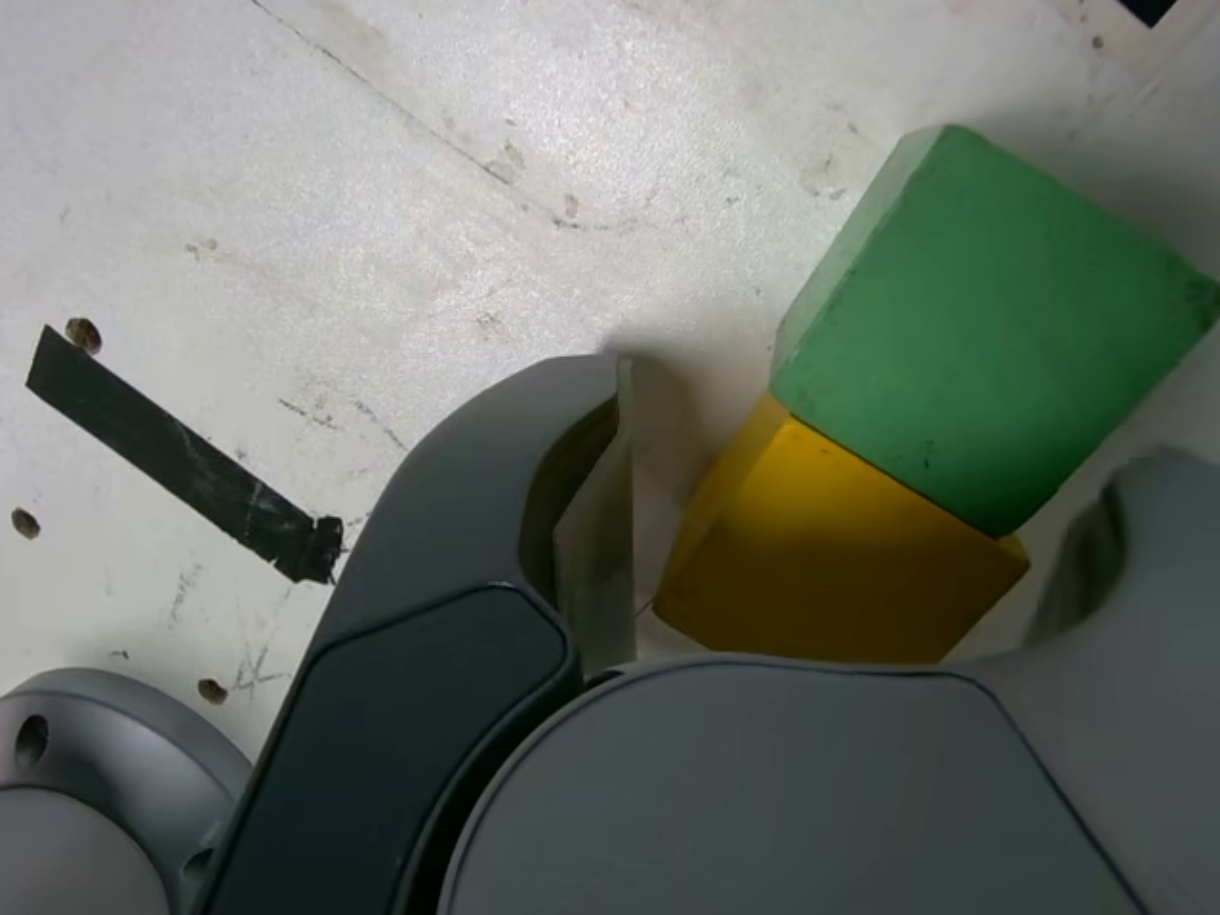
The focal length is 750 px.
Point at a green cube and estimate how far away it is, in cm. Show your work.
Location: (984, 323)
Endpoints: (900, 479), (1076, 195)
Size in the image = √((1076 - 900)² + (479 - 195)²) = 334 px
Actual size ≈ 3.9 cm
Distance = focal length × actual size / size in the image = 750 × 3.9 / 334 = 8.8 cm
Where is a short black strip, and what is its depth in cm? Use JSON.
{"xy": [79, 386], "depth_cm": 18.1}
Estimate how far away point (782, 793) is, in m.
0.054
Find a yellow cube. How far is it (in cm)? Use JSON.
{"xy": [807, 553], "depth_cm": 10.7}
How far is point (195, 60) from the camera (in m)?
0.143
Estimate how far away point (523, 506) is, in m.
0.084
